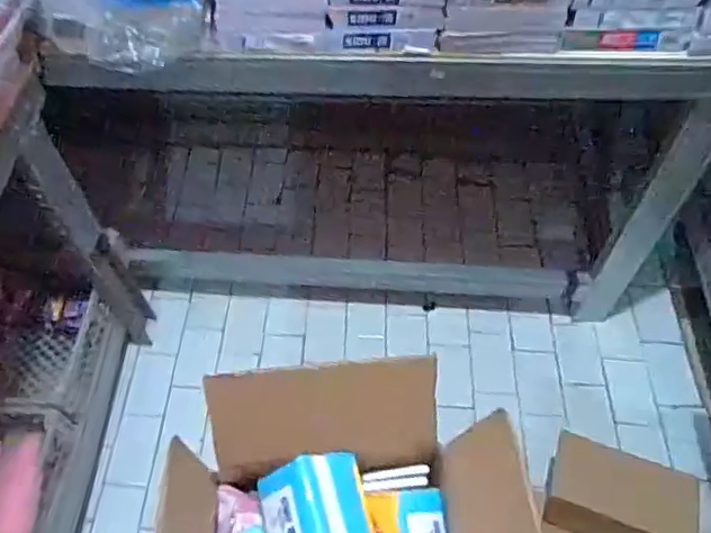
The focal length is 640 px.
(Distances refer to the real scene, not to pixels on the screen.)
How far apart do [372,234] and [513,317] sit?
42.7 centimetres

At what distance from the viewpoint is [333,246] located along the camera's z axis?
68.24 inches

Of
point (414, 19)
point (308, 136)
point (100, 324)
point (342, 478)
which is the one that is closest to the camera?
point (342, 478)

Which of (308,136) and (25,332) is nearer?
(25,332)

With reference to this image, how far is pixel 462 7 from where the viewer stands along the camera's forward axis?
2.811 feet

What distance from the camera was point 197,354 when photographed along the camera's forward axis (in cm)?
150.1

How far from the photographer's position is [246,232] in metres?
1.70

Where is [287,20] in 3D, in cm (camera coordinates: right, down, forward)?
(-9.9, -35.5, 88.2)

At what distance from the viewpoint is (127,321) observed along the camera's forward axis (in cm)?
142.2

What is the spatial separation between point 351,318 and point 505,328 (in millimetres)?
360

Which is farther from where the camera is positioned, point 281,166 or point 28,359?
point 281,166

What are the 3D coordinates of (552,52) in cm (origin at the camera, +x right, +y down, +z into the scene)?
(28.3, -31.1, 91.4)

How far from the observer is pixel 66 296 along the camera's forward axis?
4.480ft

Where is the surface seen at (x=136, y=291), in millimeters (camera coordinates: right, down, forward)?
(-506, 55, 1448)

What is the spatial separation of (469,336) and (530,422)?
22.2 centimetres

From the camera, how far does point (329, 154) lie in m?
1.75

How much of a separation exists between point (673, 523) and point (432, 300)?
64.0 cm

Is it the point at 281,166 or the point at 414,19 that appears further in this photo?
the point at 281,166

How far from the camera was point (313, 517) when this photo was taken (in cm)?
68.3

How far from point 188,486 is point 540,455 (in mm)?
956

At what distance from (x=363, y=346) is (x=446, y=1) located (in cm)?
86.4

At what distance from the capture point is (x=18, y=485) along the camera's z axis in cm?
100.7

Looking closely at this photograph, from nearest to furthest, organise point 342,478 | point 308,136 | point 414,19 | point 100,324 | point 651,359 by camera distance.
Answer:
point 342,478 < point 414,19 < point 100,324 < point 651,359 < point 308,136
